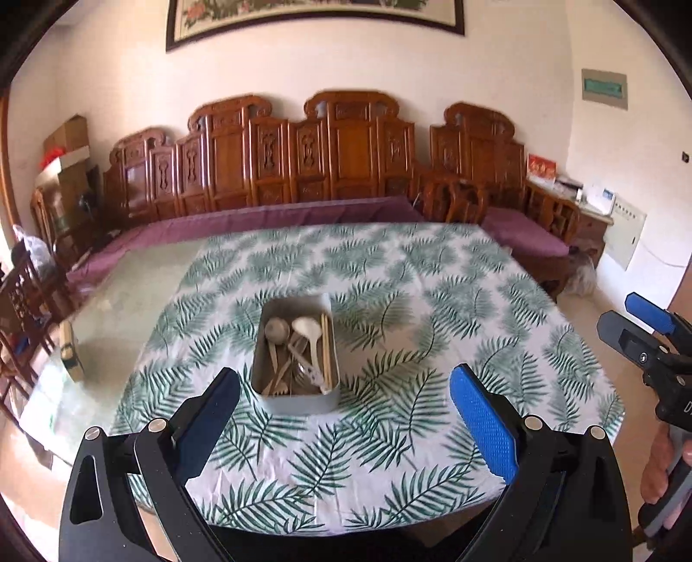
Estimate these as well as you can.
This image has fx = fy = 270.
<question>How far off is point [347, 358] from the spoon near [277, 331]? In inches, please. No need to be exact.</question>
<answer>5</answer>
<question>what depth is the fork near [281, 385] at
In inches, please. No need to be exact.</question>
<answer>15</answer>
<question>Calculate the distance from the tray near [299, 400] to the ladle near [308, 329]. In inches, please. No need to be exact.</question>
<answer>6</answer>
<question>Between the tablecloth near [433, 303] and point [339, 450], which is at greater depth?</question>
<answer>tablecloth near [433, 303]</answer>
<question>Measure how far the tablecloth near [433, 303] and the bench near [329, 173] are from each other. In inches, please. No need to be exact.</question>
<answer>43</answer>
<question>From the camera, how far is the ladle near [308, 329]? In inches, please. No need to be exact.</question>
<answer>17</answer>
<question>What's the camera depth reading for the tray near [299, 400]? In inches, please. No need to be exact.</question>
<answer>13</answer>
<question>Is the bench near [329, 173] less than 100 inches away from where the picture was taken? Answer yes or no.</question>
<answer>yes</answer>
